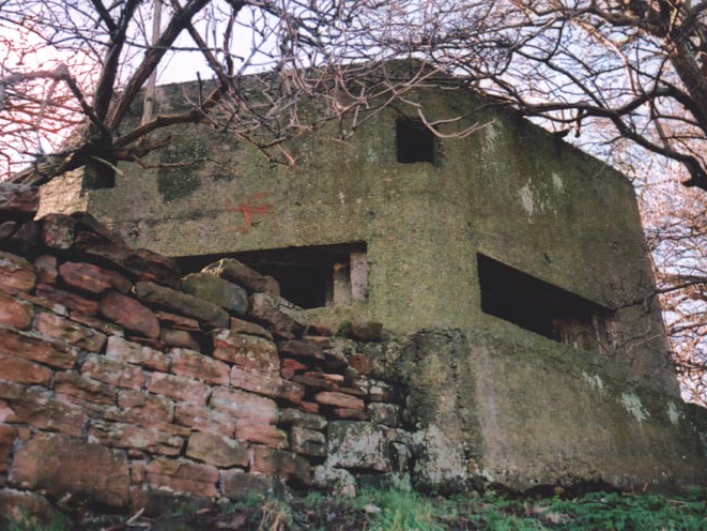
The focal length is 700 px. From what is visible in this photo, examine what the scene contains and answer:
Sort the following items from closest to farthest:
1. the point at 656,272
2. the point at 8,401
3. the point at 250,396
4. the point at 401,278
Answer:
1. the point at 8,401
2. the point at 250,396
3. the point at 401,278
4. the point at 656,272

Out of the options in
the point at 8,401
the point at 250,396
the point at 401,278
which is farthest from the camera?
the point at 401,278

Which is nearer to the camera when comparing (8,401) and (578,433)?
(8,401)

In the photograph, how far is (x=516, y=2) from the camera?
19.4ft

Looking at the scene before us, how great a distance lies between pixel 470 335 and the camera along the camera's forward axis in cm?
458

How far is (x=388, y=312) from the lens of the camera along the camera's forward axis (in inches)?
187

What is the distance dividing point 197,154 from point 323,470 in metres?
2.66

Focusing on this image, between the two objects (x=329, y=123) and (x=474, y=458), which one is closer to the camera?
(x=474, y=458)

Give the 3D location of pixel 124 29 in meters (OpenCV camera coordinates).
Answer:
(-1.47, -1.51, 4.47)

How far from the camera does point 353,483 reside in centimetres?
407

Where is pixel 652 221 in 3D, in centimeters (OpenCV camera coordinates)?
(475, -70, 1104)

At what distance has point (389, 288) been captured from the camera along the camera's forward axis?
4.80 meters

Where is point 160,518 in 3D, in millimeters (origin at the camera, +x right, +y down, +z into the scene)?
(-863, 1134, 3122)

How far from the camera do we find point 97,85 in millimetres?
4701

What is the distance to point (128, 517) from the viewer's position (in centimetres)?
308

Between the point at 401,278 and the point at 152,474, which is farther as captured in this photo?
the point at 401,278

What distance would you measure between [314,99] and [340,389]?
191cm

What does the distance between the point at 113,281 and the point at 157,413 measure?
706 mm

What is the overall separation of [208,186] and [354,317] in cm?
153

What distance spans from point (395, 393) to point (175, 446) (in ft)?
5.18

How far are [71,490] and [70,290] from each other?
0.96m

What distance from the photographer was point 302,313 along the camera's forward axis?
14.8 ft

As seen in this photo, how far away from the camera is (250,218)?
5094mm
